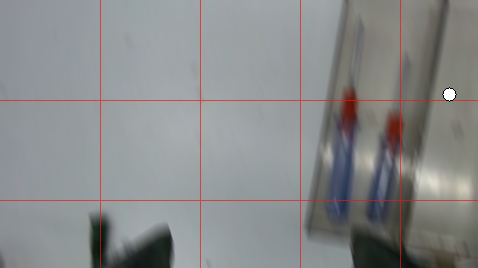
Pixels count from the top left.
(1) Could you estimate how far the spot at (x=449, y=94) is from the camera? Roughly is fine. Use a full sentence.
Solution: The distance between the camera and the spot at (x=449, y=94) comes out to 34 centimetres.
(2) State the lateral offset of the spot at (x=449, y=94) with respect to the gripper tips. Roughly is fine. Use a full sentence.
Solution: The arm's lateral step to align the jaws with the spot at (x=449, y=94) is 18 centimetres to the right.
